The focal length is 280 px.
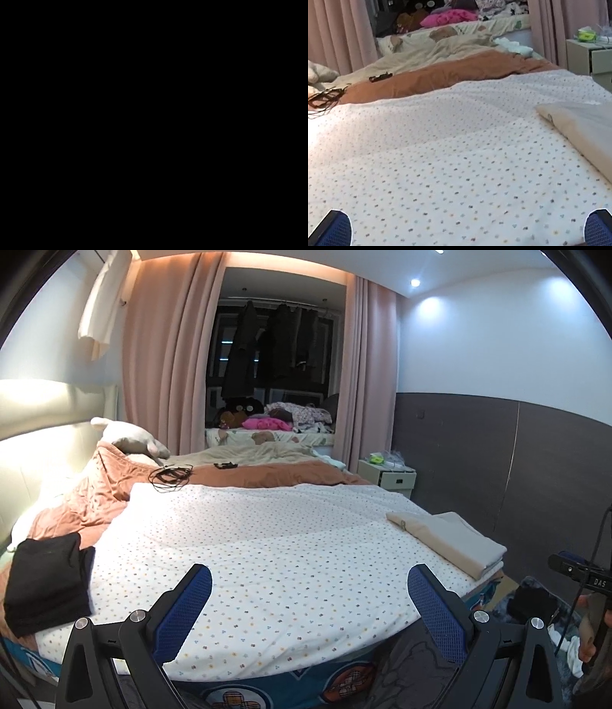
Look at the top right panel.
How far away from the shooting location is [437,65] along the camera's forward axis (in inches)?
50.73

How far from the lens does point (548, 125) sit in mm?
697

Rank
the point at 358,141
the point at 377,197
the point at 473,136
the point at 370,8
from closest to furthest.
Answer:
the point at 377,197 < the point at 473,136 < the point at 358,141 < the point at 370,8

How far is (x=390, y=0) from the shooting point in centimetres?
271.4

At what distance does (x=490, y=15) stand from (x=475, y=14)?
0.398ft

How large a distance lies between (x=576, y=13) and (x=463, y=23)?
2.816 ft

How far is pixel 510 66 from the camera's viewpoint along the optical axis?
48.05 inches

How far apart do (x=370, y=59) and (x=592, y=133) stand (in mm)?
1785

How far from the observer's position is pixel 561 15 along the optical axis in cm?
183.4

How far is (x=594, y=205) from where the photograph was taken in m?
0.426

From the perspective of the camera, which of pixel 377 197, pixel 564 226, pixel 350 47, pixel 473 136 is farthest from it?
pixel 350 47

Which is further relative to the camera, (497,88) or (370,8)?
(370,8)

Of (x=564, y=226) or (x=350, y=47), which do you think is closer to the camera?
(x=564, y=226)

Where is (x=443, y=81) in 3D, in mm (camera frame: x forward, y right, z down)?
(1200, -71, -178)

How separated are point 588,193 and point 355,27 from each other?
75.13 inches

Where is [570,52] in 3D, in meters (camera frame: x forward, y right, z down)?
(1.850, 0.779, -0.503)

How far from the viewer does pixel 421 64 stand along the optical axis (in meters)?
1.494

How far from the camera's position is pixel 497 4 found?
80.76 inches

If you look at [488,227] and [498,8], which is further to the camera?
[498,8]

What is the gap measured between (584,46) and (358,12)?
5.150 ft

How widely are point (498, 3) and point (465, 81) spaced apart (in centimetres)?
119.0

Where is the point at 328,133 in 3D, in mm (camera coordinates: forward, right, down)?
(1025, -517, 40)

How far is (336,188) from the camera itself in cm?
62.8
